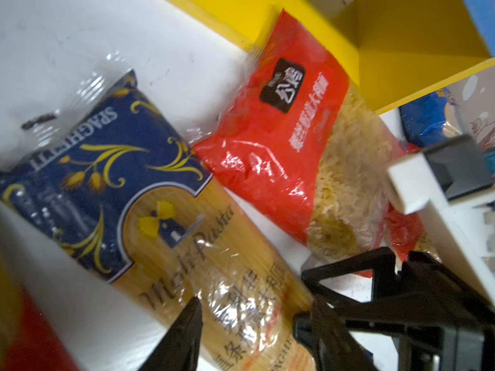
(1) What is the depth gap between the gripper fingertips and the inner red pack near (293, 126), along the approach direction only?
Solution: Still 4.1 in.
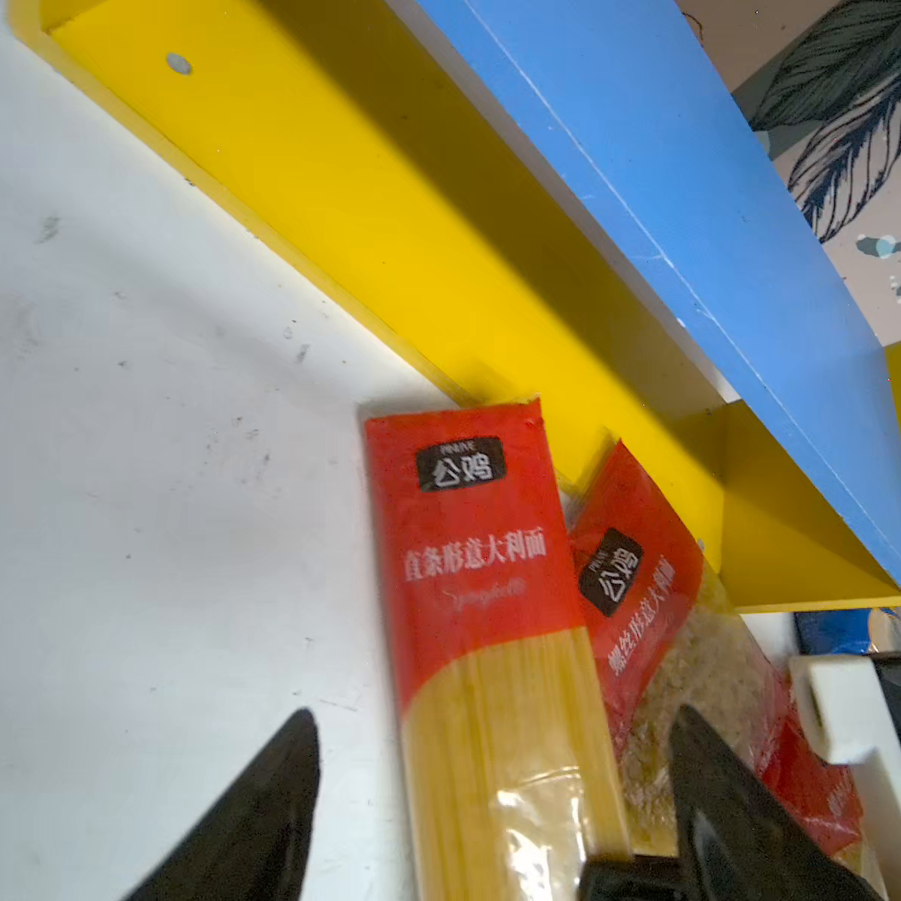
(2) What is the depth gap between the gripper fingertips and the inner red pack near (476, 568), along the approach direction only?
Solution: Still 4.3 in.
